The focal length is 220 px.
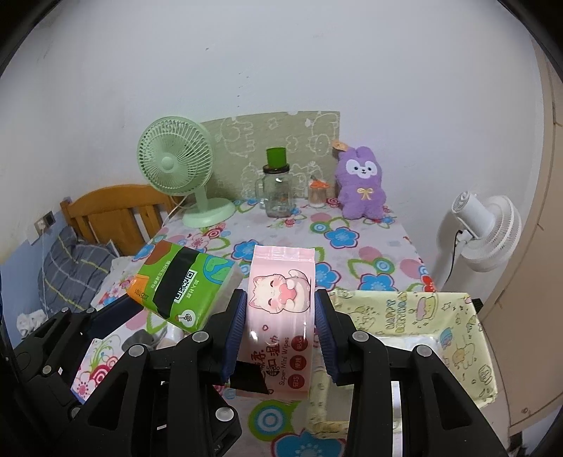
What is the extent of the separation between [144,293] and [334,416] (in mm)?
232

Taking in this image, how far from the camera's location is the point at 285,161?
0.530 metres

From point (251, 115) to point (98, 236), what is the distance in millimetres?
1034

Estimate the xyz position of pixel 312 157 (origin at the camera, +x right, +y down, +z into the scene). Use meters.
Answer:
(0.103, -0.258, 0.631)

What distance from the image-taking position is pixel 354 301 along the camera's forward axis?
234 mm

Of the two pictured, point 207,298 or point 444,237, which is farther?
point 444,237

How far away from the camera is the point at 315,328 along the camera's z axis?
0.115m

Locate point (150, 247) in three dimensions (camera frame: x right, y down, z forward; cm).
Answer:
(-36.0, 1.7, 53.0)

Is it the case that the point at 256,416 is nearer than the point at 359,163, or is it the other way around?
the point at 256,416

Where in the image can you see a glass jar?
(278,197)

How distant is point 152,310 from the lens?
11.7cm

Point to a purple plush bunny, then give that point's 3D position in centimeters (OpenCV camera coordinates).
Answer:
[362,186], at (22.0, -14.3, 53.2)

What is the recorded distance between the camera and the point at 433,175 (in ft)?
1.934

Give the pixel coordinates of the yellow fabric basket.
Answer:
(457, 334)

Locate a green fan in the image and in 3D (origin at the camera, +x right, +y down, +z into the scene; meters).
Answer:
(179,169), at (-0.237, -0.171, 0.458)

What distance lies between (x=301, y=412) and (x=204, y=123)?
0.756m

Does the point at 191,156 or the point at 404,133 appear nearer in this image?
the point at 191,156

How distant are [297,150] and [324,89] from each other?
21.5 cm

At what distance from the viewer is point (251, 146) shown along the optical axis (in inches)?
24.86

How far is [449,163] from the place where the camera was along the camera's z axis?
550 mm

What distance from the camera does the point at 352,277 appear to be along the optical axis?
38.6 cm
